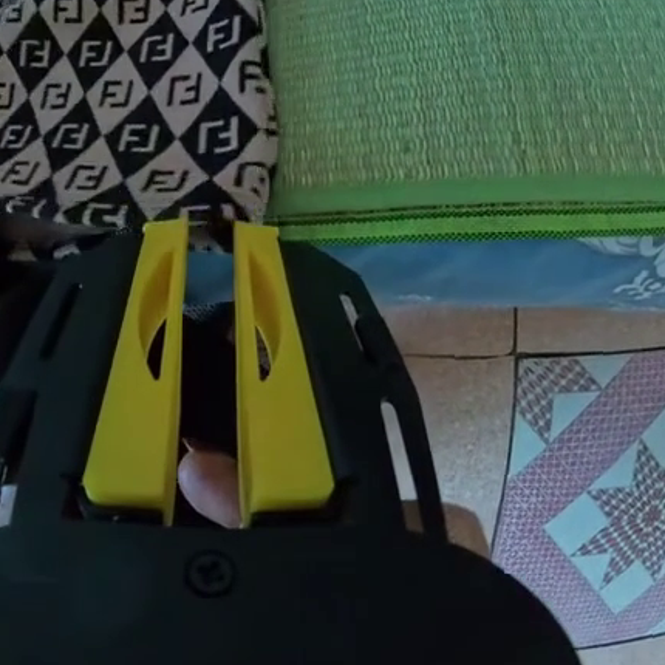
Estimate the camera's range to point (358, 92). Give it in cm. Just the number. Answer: 24.4
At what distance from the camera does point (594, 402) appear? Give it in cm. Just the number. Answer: 76.3
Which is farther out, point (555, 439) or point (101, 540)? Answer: point (555, 439)
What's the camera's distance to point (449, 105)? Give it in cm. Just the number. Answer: 23.2
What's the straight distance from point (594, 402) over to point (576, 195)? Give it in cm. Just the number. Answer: 67.8
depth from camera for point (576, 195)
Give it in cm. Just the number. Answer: 22.2
